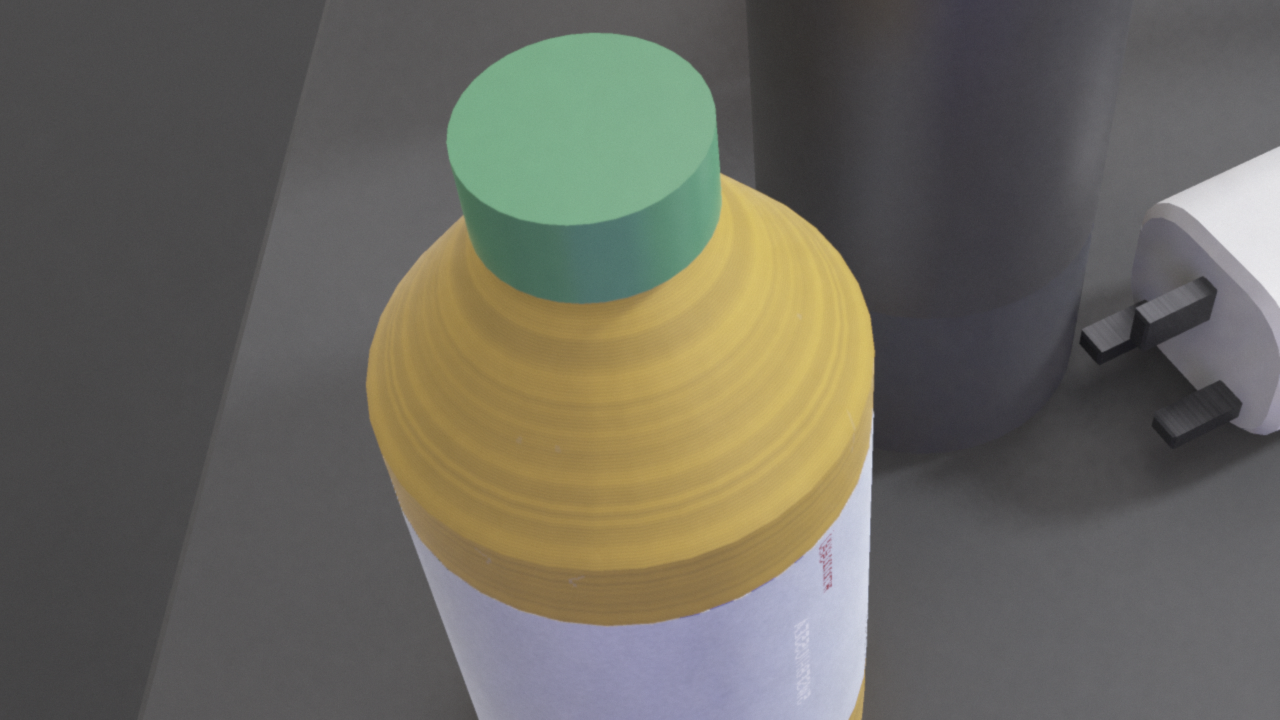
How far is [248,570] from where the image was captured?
0.316 meters

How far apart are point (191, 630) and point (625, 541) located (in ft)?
0.452

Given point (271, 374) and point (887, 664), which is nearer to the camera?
point (887, 664)

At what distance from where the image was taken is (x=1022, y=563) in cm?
30.2

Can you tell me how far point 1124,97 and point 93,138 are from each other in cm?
148.5

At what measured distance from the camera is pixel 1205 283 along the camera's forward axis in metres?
0.299

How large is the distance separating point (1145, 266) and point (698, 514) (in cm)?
15.0

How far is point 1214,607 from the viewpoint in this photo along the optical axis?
293mm

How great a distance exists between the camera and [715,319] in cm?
19.7

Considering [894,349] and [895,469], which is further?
[895,469]

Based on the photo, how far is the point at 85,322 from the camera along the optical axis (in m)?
1.547

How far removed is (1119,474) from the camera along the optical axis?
0.311 m

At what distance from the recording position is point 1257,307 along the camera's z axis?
28.9cm

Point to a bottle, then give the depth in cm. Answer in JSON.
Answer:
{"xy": [629, 409], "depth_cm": 19.6}

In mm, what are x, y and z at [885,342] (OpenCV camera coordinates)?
(42, -3, 294)

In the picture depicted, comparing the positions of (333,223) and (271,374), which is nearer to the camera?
(271,374)

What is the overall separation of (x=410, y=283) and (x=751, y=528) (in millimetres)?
56

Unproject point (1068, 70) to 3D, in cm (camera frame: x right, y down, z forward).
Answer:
(6.2, -4.2, 24.9)
